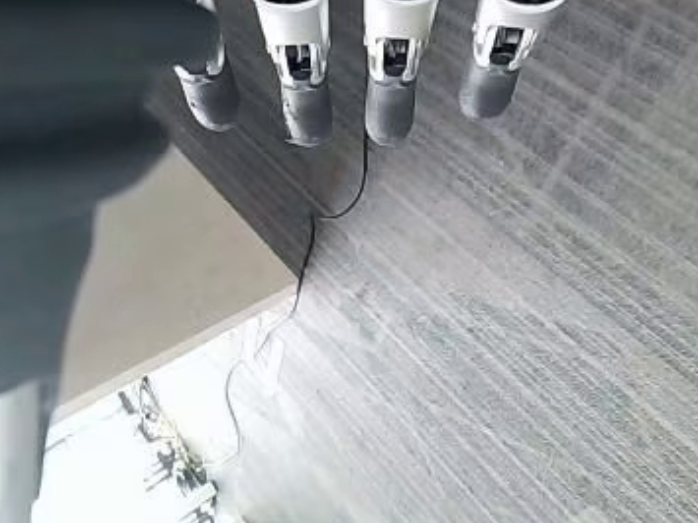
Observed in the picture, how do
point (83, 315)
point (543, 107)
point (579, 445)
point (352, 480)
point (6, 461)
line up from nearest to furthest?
point (6, 461) < point (543, 107) < point (579, 445) < point (83, 315) < point (352, 480)

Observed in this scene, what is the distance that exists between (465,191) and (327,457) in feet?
3.33

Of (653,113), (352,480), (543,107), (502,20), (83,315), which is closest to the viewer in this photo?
(502,20)

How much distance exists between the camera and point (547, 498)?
3.590ft

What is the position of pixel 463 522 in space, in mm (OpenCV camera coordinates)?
(235, 535, 1324)

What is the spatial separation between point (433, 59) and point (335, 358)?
784mm

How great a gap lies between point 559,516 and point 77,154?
46.64 inches

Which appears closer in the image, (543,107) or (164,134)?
(164,134)

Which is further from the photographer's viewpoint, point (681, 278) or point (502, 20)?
point (681, 278)

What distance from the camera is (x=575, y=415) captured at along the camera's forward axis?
97.0 centimetres

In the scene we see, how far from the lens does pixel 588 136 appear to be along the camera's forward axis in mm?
763

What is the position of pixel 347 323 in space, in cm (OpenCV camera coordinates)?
(-0.4, 13.5, 135.4)

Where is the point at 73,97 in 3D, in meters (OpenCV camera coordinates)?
(-0.025, -0.015, 0.056)

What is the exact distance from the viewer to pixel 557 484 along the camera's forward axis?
1064 millimetres

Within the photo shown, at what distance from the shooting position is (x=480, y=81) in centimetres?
18.4

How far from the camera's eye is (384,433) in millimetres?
1424

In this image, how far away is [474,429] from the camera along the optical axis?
3.848 feet

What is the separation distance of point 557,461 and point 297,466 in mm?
1019

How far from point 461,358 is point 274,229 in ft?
1.78

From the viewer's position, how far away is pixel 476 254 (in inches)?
38.75

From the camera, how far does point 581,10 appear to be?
0.71 metres

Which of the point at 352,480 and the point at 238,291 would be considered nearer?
the point at 238,291
